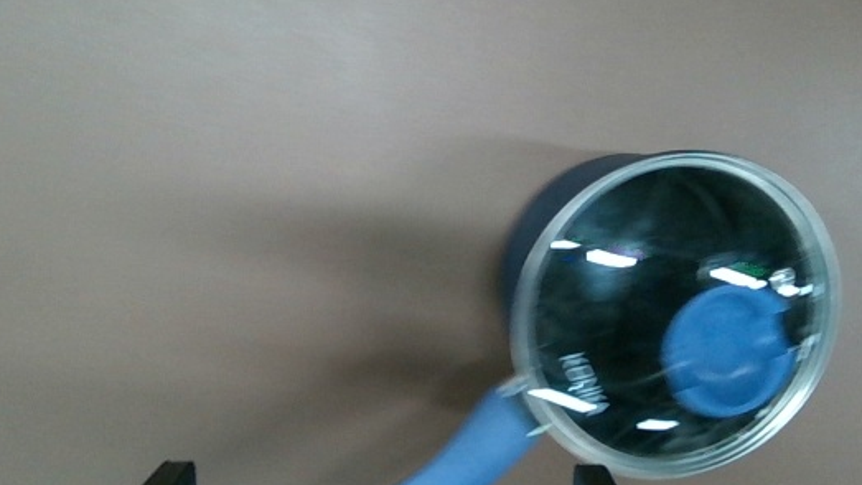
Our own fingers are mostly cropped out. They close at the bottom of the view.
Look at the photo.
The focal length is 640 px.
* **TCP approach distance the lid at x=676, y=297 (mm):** 133
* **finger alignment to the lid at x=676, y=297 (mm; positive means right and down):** 126, -22
